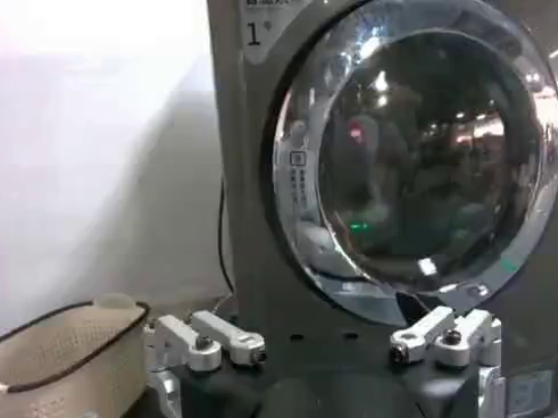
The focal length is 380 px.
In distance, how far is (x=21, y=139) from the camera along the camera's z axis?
1.179 m

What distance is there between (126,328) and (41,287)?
21.55 inches

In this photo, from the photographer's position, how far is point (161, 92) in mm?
1227

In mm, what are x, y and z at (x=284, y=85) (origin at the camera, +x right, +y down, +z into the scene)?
(10, -186, 569)

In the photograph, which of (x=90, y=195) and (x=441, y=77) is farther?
(x=90, y=195)

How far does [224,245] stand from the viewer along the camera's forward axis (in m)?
1.349

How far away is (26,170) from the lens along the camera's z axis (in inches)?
47.06

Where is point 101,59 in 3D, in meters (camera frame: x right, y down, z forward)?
(-0.538, -0.456, 1.180)

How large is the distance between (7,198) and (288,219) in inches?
41.08

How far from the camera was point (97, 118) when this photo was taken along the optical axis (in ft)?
3.955

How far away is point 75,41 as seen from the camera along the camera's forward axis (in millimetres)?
1160

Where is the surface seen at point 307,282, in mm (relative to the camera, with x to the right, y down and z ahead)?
(49, 123, 628)

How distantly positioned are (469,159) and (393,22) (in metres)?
0.286

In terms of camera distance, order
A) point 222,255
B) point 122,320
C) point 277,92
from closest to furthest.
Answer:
point 277,92, point 122,320, point 222,255

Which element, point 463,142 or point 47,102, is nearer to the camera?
point 463,142

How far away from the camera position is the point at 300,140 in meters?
0.565

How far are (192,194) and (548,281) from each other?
103.7cm

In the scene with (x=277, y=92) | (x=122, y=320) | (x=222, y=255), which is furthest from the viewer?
(x=222, y=255)

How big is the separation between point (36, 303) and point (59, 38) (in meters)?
0.837

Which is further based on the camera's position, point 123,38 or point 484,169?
point 123,38

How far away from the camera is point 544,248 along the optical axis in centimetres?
72.8

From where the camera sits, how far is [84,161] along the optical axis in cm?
121.9

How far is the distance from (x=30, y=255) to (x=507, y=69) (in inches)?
54.76
